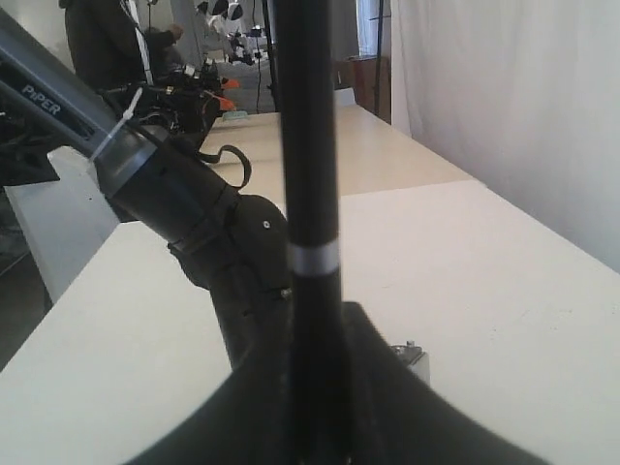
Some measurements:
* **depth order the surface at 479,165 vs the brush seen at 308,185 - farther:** The surface at 479,165
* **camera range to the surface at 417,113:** 157.4 cm
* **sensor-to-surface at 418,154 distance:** 133.5 cm
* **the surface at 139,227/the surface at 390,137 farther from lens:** The surface at 390,137
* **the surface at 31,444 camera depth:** 41.5 cm
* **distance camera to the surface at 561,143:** 82.4 cm
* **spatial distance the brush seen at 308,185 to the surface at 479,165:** 113.9 cm
